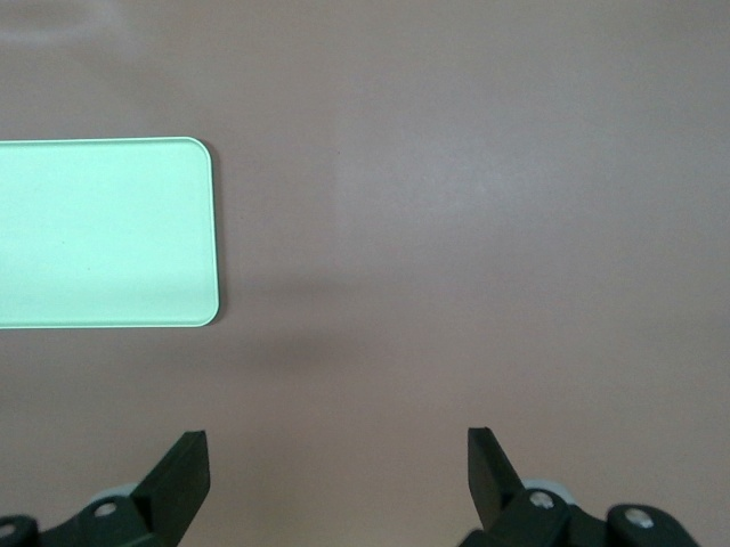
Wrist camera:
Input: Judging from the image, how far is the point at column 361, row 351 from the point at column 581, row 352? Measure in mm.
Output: about 318 mm
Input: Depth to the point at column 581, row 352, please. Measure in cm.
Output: about 63.3 cm
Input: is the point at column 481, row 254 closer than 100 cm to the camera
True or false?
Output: true
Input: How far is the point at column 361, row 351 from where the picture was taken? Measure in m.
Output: about 0.643 m
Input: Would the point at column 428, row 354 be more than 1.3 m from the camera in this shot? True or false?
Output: false
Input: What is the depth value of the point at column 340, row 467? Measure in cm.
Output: about 66.8 cm
